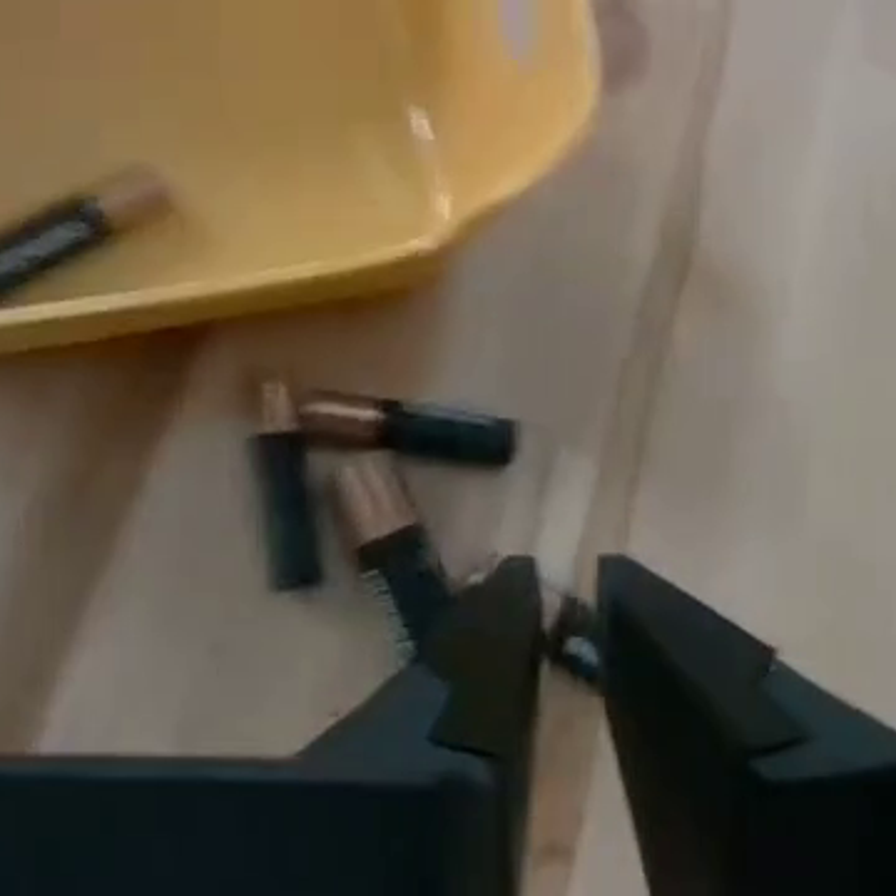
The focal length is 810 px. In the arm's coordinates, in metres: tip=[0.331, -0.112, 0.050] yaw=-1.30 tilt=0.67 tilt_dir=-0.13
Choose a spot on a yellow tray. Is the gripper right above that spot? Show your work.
Yellow tray: at (200, 150)
Spot straight below the gripper: (465, 622)
Offset right in the picture ≈ -0.061 m
Offset up in the picture ≈ 0.100 m
Picture right, in the arm's axes = (cos(yaw), sin(yaw)) = (cos(-1.30), sin(-1.30)) = (0.267, -0.964)
Picture up, in the arm's axes = (-sin(yaw), cos(yaw)) = (0.964, 0.267)
Move = offset right × picture right + offset up × picture up = -0.061 × (0.267, -0.964) + 0.100 × (0.964, 0.267) = (0.080, 0.086) m
New position = tip + move = (0.331, -0.112) + (0.080, 0.086) = (0.411, -0.026) m
Length of the move = √(0.080² + 0.086²) = 0.117 m
Lined up (within 0.02 m)? 0.117 ≥ 0.02, so no
